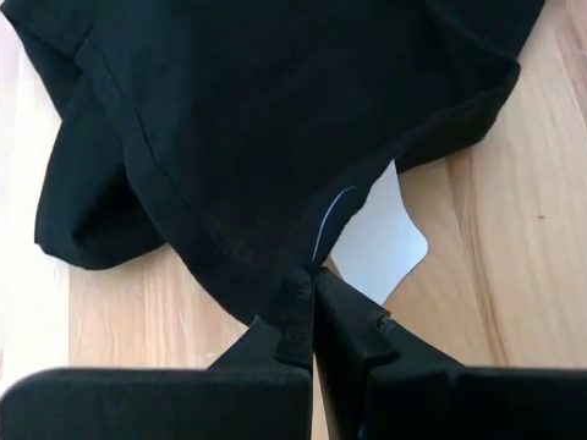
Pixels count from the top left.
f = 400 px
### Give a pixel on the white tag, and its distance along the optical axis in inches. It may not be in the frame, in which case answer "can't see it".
(379, 238), 6.2 inches

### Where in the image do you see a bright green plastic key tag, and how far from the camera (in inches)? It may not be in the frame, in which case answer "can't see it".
can't see it

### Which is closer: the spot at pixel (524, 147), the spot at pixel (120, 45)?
spot at pixel (524, 147)

